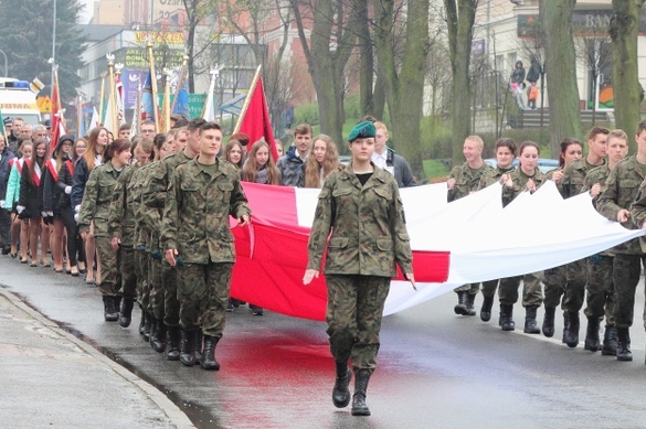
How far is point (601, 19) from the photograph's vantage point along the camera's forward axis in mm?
54498

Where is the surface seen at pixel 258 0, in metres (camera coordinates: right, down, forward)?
(-2.35, -7.87, 56.39)

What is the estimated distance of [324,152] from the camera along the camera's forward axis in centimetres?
1534

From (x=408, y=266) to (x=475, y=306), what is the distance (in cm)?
725

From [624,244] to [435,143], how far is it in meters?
40.4

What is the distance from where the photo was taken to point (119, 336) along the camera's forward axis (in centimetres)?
1433

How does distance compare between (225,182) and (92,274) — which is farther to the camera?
(92,274)

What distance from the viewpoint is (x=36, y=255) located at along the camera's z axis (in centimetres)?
2288

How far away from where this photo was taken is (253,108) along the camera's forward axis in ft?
58.6

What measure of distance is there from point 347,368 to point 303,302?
3249mm

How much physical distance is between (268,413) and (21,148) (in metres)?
14.3

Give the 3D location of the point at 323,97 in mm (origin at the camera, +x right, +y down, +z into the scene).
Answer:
(0, -3357, 44003)

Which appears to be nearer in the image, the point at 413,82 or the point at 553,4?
the point at 553,4

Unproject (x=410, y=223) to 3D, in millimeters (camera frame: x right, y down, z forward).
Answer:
(848, 86, 14919)

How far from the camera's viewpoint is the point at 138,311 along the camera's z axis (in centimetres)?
1673

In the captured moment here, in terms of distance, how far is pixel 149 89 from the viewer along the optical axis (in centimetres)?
2479

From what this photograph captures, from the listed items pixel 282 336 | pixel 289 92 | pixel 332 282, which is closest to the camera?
pixel 332 282

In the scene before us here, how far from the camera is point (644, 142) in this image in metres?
12.6

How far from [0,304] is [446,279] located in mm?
5234

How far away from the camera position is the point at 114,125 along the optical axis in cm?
2458

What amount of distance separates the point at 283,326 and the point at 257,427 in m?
5.61

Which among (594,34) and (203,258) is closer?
(203,258)

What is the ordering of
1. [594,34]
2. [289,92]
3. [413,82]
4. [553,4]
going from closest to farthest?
[553,4], [413,82], [594,34], [289,92]
